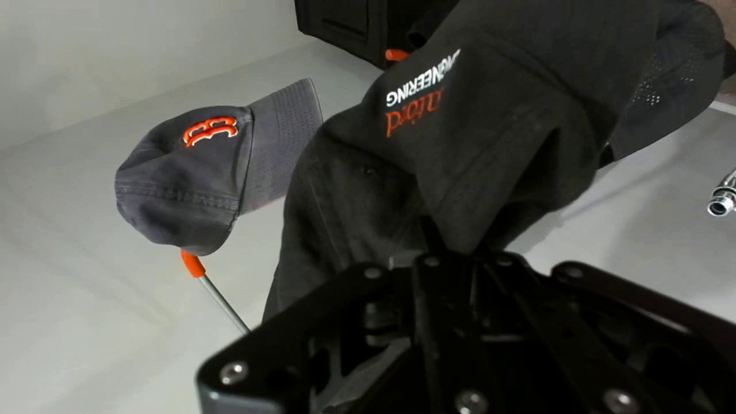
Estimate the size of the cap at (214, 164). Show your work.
Actual size ≈ 20.9 cm
Edge pixels: (135, 228), (313, 86)
Size in the image = √((313 − 135)² + (228 − 86)²) = 228 px
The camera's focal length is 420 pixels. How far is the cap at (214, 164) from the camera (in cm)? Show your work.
Distance = focal length × actual size / size in the image = 420 × 20.9 / 228 = 38.5 cm
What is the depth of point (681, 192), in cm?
92.7
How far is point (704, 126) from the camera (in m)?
1.095
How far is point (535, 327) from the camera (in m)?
0.092
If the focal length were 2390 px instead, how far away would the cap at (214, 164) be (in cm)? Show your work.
Distance = focal length × actual size / size in the image = 2390 × 20.9 / 228 = 219.1 cm
